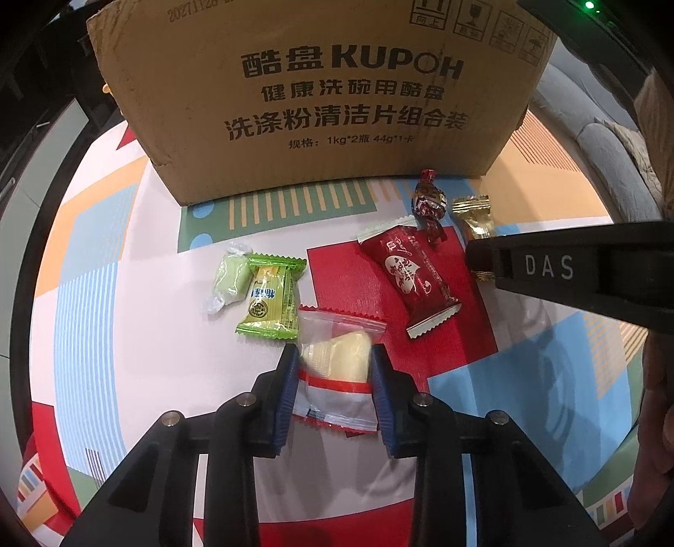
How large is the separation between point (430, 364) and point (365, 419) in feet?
0.149

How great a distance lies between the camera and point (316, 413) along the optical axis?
0.115 m

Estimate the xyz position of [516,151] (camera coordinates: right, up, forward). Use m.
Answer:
(0.195, 0.144, 0.198)

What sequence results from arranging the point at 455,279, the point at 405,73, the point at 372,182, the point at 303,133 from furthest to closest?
1. the point at 372,182
2. the point at 455,279
3. the point at 303,133
4. the point at 405,73

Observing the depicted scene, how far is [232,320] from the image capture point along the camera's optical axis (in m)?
0.135

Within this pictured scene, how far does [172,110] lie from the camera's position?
8.5 centimetres

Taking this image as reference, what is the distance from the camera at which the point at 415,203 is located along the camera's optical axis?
5.95 inches

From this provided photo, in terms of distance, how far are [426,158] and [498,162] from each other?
0.341 feet

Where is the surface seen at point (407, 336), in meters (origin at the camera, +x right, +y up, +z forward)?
(0.039, -0.027, 0.133)

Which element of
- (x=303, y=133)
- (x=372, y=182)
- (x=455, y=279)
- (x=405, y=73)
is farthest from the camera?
(x=372, y=182)

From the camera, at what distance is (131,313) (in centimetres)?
13.5

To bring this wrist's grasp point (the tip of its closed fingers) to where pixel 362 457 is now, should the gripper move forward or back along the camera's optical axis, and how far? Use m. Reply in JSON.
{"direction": "back", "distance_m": 0.020}

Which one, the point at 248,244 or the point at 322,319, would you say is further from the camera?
the point at 248,244

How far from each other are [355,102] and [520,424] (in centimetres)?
20.7

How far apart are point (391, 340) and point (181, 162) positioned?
15.5cm

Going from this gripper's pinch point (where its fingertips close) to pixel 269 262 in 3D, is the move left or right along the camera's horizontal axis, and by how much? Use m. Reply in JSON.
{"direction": "left", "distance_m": 0.034}

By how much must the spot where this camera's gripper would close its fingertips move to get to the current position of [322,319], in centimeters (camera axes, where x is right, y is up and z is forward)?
(-0.6, 1.8, -0.2)

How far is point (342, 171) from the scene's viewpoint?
0.155m

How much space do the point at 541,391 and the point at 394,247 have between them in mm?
138

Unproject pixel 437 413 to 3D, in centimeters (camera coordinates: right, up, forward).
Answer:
(3.2, -4.0, 6.9)

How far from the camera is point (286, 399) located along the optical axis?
8.7cm

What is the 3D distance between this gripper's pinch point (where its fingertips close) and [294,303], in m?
0.033

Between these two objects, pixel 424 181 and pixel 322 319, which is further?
pixel 424 181

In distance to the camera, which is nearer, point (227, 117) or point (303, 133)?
point (227, 117)

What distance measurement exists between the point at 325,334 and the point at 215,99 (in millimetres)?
127

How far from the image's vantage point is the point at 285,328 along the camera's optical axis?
12.5 centimetres

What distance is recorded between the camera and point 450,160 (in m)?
0.152
